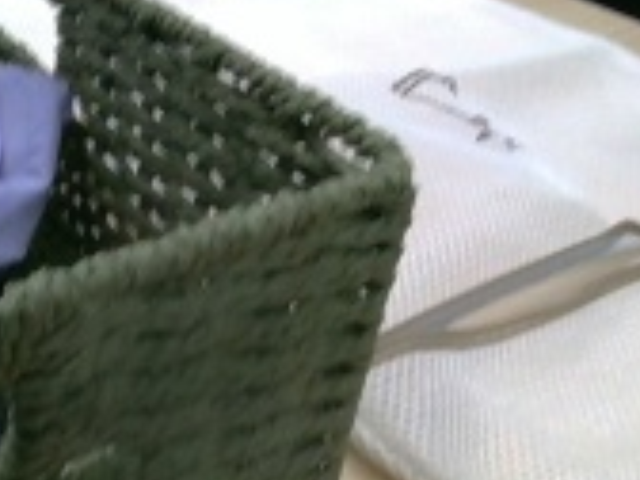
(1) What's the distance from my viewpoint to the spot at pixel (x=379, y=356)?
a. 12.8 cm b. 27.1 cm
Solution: b. 27.1 cm
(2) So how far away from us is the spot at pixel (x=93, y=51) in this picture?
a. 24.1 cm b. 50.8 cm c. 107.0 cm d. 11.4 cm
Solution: a. 24.1 cm
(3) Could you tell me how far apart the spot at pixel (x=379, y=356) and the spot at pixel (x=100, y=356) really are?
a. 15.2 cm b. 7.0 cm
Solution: a. 15.2 cm
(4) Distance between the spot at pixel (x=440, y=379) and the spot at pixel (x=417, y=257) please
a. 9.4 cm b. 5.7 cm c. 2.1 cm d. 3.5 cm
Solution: b. 5.7 cm
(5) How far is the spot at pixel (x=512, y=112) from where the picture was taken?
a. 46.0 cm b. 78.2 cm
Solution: a. 46.0 cm
